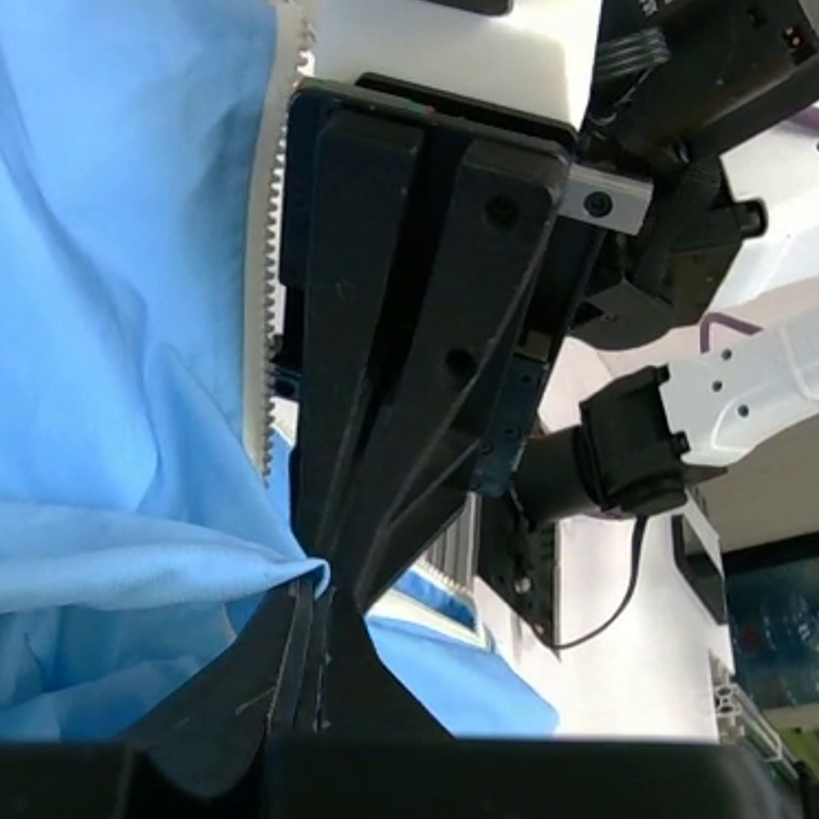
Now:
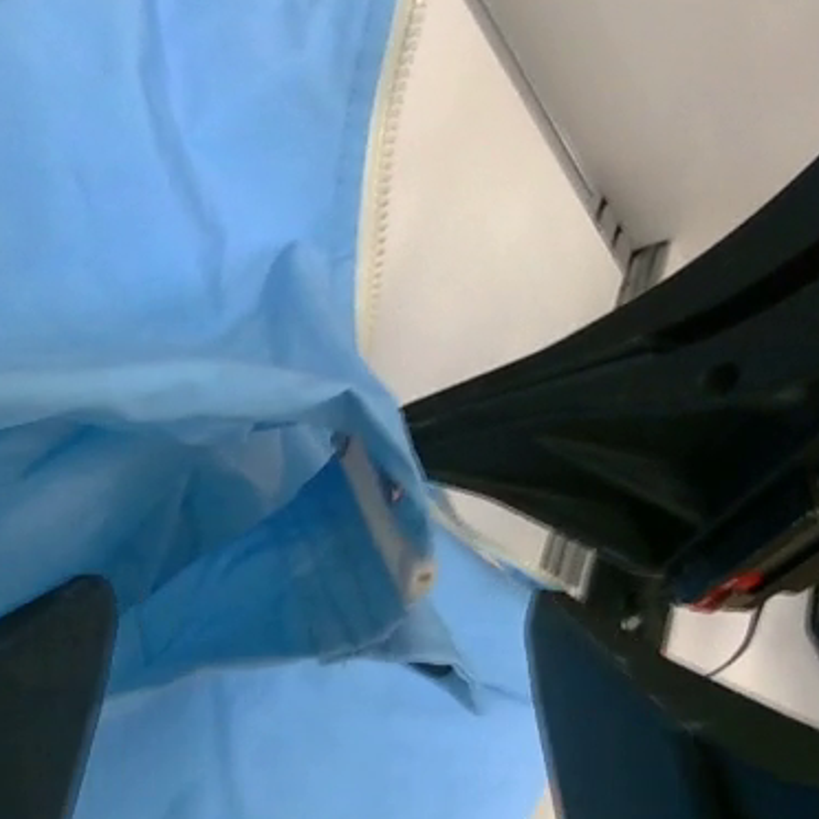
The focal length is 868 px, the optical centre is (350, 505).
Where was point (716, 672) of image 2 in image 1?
[606, 625]
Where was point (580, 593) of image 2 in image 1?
[470, 565]
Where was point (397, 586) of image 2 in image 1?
moved
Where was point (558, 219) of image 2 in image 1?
hidden
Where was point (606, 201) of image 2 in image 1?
hidden
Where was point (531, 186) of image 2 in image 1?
hidden
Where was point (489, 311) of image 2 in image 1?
hidden
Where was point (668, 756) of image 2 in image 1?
on the gripper
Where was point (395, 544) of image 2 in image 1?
moved
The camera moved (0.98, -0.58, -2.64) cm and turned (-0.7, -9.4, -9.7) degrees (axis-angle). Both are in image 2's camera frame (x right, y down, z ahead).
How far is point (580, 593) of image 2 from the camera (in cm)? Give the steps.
In image 1: (470, 565)
Lens distortion: small
Corrected for the turn = (470, 565) rotated by (0.7, 9.4, 9.7) degrees = (607, 589)
Parallax in x = 607 - 580 = 27 px
Pixels from centre = 607 - 350 = 257 px
Depth = (focal length * move right - pixels from centre * move ahead) / parallax = (868 * 0.98 - 257 * (-2.64)) / 27 = (850.64 - (-678.48)) / 27 = 1529.12 / 27 = 56.6 cm
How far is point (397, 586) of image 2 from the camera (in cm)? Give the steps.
In image 1: it moved, so can't triangulate
Estimated depth ≈ 17.0 cm
